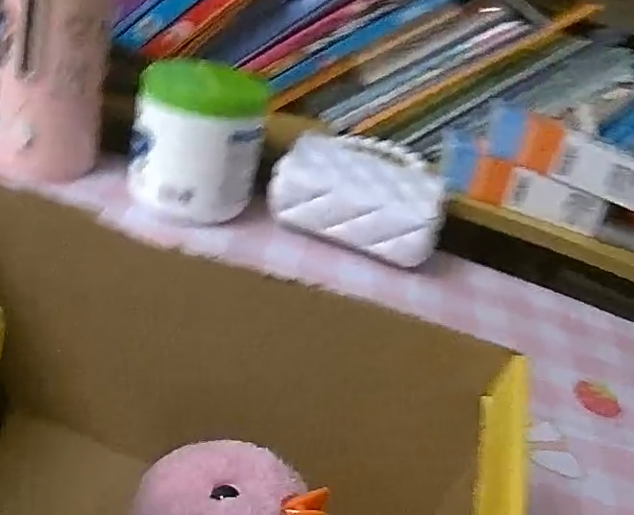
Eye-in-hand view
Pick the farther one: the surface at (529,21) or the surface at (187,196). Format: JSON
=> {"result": "surface at (529,21)"}
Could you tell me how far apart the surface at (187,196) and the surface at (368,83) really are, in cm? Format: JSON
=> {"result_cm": 22.7}
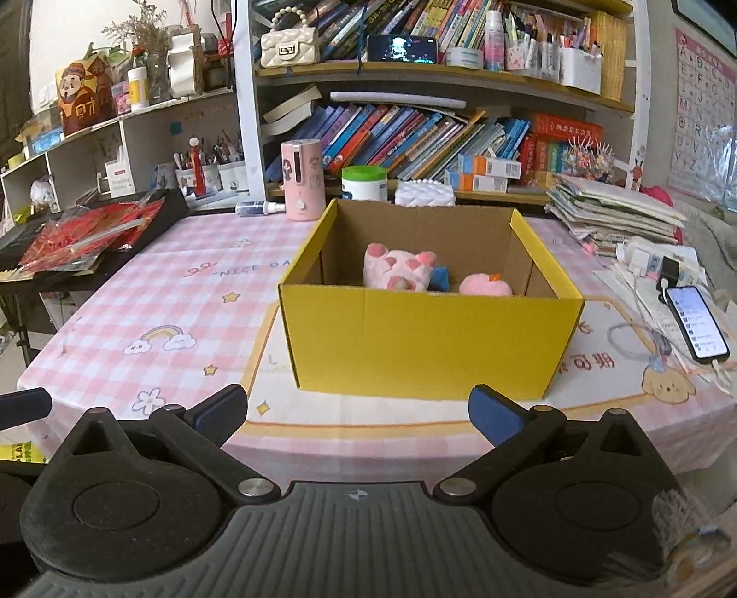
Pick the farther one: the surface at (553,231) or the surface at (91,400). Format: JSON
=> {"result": "surface at (553,231)"}
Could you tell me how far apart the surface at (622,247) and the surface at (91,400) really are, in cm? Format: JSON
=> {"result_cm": 91.1}
